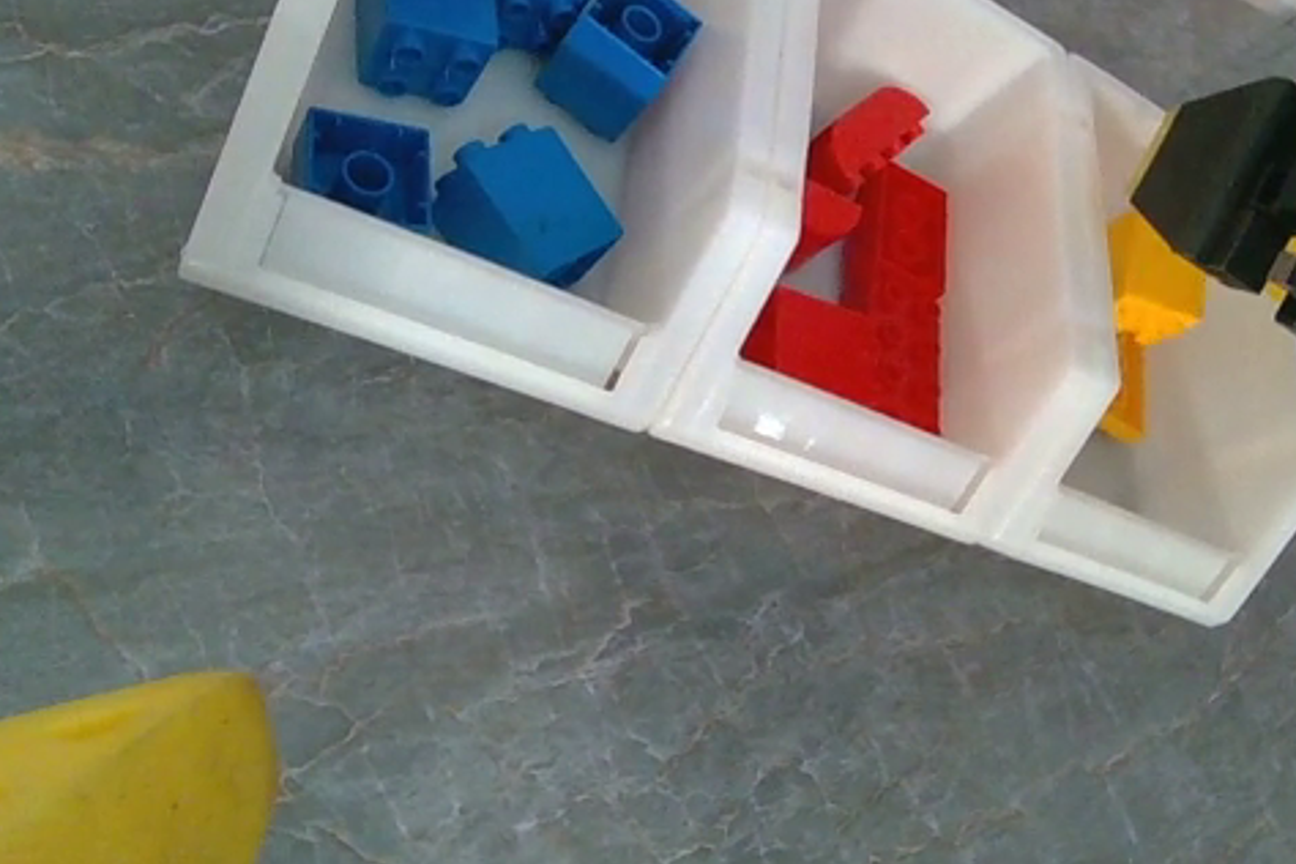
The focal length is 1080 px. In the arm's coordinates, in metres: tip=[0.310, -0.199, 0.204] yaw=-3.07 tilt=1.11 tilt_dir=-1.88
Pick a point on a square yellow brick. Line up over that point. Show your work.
Square yellow brick: pixel (1157, 288)
Going straight down, the gripper lands at: (273, 854)
Gap right in the picture: about 0.261 m
Gap up in the picture: about 0.201 m
Picture right, in the arm's axes = (cos(yaw), sin(yaw)) = (cos(-3.07), sin(-3.07)) = (-0.997, -0.072)
Picture up, in the arm's axes = (-sin(yaw), cos(yaw)) = (0.072, -0.997)
Move = gap right * picture right + gap up * picture up = 0.261 * (-0.997, -0.072) + 0.201 * (0.072, -0.997) = (-0.246, -0.219) m
New position = tip + move = (0.310, -0.199) + (-0.246, -0.219) = (0.064, -0.418) m
Distance to move = sqrt((-0.246)^2 + (-0.219)^2) = 0.329 m
Lined up already (within 0.02 m)? 0.329 >= 0.02, so no
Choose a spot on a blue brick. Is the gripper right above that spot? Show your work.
Blue brick: pixel (616, 56)
Going straight down, the gripper lands at: (273, 854)
Gap right in the picture: about 0.041 m
Gap up in the picture: about 0.216 m
Picture right, in the arm's axes = (cos(yaw), sin(yaw)) = (cos(-3.07), sin(-3.07)) = (-0.997, -0.072)
Picture up, in the arm's axes = (-sin(yaw), cos(yaw)) = (0.072, -0.997)
Move = gap right * picture right + gap up * picture up = 0.041 * (-0.997, -0.072) + 0.216 * (0.072, -0.997) = (-0.025, -0.218) m
New position = tip + move = (0.310, -0.199) + (-0.025, -0.218) = (0.285, -0.417) m
Distance to move = sqrt((-0.025)^2 + (-0.218)^2) = 0.219 m
Lined up (within 0.02 m)? 0.219 >= 0.02, so no
